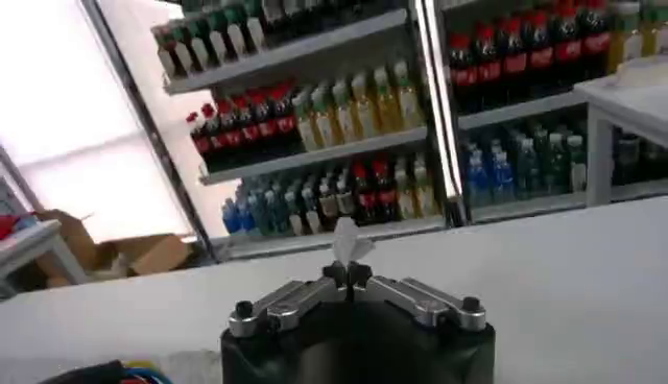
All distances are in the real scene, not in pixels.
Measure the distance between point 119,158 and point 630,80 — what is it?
8.248ft

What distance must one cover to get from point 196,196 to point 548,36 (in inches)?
79.15

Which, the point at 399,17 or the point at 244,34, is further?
the point at 244,34

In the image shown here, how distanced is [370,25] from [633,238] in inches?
36.36

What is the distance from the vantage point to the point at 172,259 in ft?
6.877

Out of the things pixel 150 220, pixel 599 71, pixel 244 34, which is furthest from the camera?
pixel 150 220

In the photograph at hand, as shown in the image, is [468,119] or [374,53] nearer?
[468,119]

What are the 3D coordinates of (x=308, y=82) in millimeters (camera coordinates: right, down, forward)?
(-124, -486, 1452)

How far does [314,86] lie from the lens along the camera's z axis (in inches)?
51.16

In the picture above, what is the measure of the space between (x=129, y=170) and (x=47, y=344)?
6.694 feet

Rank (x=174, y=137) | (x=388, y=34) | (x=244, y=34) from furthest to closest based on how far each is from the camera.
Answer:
(x=174, y=137) → (x=388, y=34) → (x=244, y=34)

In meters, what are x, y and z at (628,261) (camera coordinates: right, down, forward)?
(0.275, 0.059, 0.323)

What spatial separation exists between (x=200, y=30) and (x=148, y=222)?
1660mm

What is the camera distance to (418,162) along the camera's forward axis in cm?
125.7

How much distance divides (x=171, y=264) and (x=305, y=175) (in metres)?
1.167

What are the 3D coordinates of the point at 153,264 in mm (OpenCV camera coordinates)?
(-1076, 384, 2009)

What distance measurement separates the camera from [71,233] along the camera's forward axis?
235.2 centimetres

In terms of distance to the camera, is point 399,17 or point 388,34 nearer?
point 399,17

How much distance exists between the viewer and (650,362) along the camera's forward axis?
241 mm

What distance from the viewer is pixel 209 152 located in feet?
4.396

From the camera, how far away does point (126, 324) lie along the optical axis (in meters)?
0.464

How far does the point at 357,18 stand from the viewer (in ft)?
3.570

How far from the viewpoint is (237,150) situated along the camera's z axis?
1320 mm
